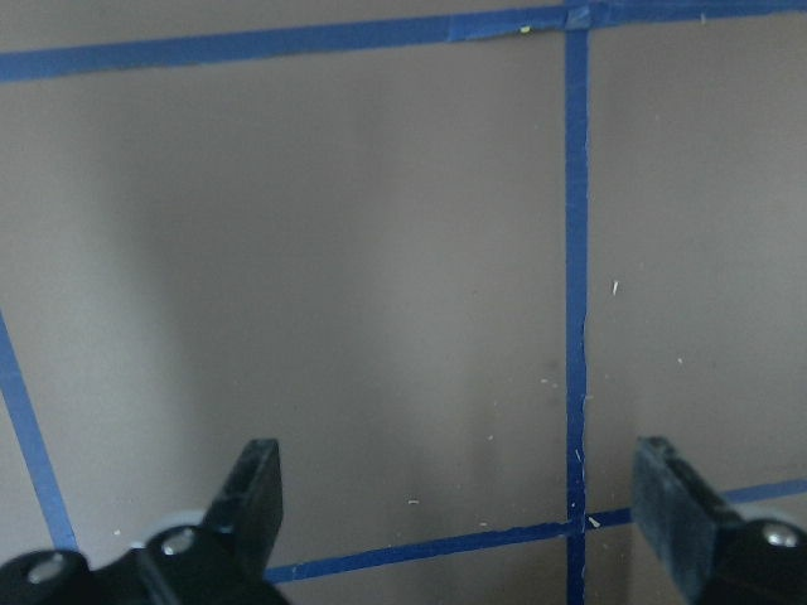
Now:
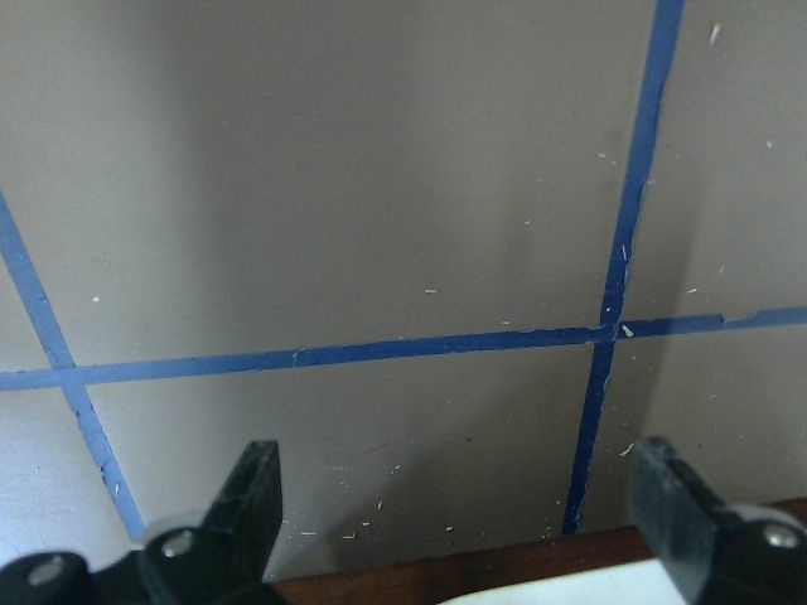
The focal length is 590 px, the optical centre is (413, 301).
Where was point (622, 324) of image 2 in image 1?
[588, 516]
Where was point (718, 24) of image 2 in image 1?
[617, 281]
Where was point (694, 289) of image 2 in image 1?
hidden
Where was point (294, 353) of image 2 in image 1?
[293, 568]
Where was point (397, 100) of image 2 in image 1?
[374, 353]
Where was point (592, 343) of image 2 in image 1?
[564, 536]
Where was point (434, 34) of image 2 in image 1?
[398, 306]
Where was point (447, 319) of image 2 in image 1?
[430, 525]
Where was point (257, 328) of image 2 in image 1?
hidden
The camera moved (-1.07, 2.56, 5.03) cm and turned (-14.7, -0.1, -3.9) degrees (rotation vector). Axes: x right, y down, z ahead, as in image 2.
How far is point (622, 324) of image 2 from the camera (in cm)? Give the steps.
Match in image 1: (588, 516)
Lens distortion: small
Without the rotation = (588, 516) rotated by (14.7, 0.1, 3.9) degrees = (570, 367)
Parallax in x = 570 - 622 = -52 px
Pixels from centre = 570 - 413 = 157 px
Depth = (focal length × move right - pixels from centre × move ahead) / parallax = (590 × (-1.07) - 157 × 5.03) / (-52) = (-631.3 - 789.71) / (-52) = -1421.01 / (-52) = 27.3 cm
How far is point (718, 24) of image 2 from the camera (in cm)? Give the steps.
Match in image 1: (617, 281)
Lens distortion: small
Without the rotation = (617, 281) rotated by (14.7, 0.1, 3.9) degrees = (633, 140)
Parallax in y = 140 - 24 = 116 px
Pixels from centre = 140 - 301 = -161 px
Depth = (focal length × move down - pixels from centre × move ahead) / parallax = (590 × 2.56 - (-161) × 5.03) / 116 = (1510.4 - (-809.83)) / 116 = 2320.23 / 116 = 20.0 cm
